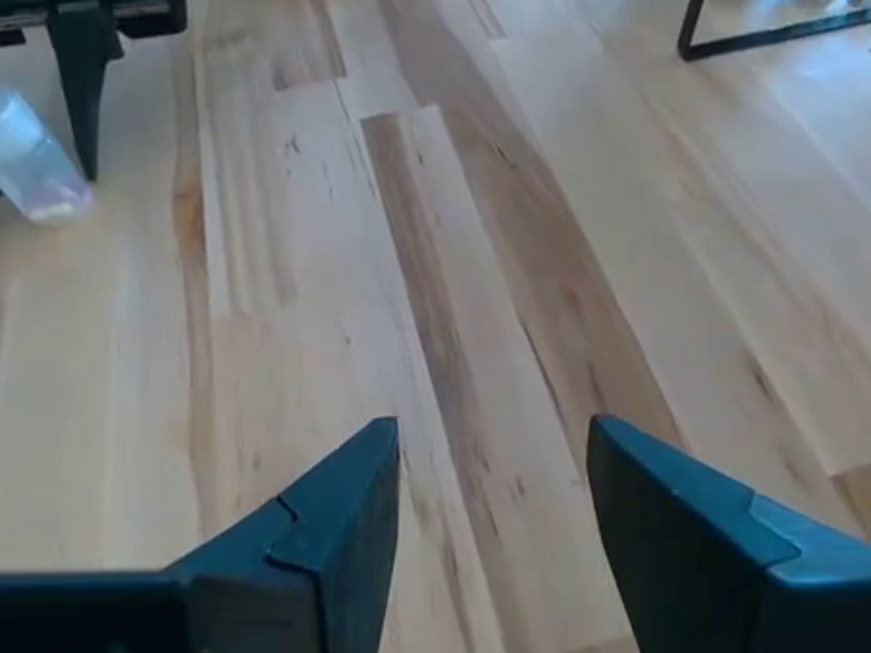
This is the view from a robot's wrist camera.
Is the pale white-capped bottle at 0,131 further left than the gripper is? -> Yep.
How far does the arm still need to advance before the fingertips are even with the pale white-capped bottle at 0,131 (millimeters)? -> 183 mm.
